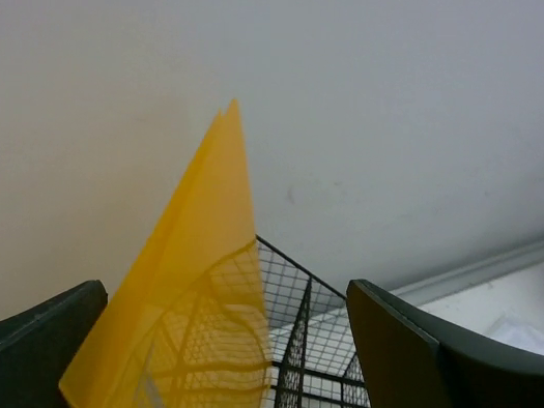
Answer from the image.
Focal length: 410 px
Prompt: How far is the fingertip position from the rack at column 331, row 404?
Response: 40.2 centimetres

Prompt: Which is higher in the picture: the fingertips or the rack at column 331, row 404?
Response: the fingertips

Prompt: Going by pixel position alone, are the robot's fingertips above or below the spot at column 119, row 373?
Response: above

